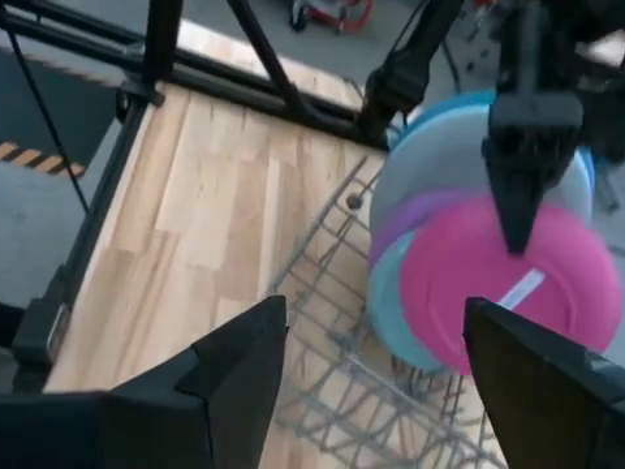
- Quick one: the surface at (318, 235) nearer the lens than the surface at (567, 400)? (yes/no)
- no
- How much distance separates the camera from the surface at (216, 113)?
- about 0.654 meters
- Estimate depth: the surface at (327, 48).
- about 2.377 meters
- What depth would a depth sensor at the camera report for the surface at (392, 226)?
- about 0.485 meters
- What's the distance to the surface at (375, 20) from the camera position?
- about 2.830 meters
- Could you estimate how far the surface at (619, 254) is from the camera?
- about 2.410 meters
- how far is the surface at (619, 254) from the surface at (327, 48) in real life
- about 2.121 meters
